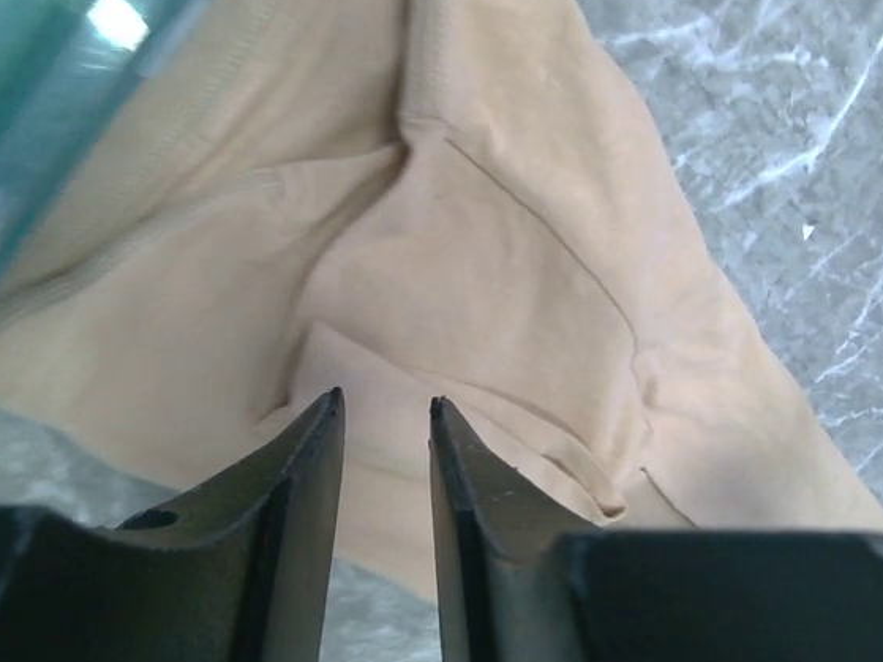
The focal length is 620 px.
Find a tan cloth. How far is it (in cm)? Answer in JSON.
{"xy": [390, 188], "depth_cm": 22.6}
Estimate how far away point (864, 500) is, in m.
0.458
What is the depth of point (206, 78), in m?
0.194
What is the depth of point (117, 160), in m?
0.190
